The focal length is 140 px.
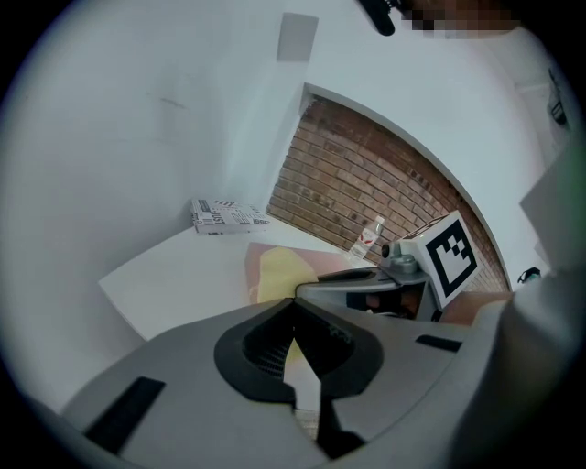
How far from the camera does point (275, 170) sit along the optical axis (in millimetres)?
731

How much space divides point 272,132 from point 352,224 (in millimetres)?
665

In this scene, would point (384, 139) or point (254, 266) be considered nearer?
point (254, 266)

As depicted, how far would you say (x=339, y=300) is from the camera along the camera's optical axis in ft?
0.404

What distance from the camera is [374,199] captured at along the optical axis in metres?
0.731

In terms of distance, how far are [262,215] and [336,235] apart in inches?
20.31

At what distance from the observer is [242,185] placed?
2.048ft

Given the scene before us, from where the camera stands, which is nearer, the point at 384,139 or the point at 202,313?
the point at 202,313

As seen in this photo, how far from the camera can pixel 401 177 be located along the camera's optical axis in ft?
2.154

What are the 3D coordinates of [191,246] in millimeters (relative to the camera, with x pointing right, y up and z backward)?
(-243, -35, -297)

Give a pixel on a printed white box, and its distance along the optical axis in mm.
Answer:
[228,215], 424 mm

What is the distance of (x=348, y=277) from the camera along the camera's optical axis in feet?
0.557

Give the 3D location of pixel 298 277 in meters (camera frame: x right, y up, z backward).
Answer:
(0.008, -0.054, -0.162)

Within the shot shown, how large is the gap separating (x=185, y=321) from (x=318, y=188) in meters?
0.784

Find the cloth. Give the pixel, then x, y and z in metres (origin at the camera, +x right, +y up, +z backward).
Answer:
[281, 273], at (-0.012, -0.051, -0.168)

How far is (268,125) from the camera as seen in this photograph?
1.663ft

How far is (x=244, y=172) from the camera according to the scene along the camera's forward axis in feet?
1.972

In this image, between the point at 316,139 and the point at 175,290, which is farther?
the point at 316,139

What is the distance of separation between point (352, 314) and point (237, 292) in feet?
0.790
